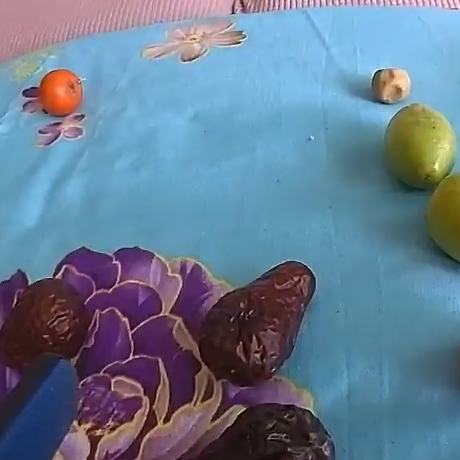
The flowered blue cloth at (218, 151) is the destination. Which way should the small brown round fruit at (390, 85) be pushed: left or right?
Left.
Which horizontal direction in the frame leads the small brown round fruit at (390, 85) to the wrinkled dark-brown fruit at (249, 331)?
Left.
Would the wrinkled dark-brown fruit at (249, 331) be too wide to fit between fingers spread 2 cm apart?
Yes.
camera-relative depth of the wrinkled dark-brown fruit at (249, 331) versus the flowered blue cloth at (218, 151): closer or farther?
Closer.
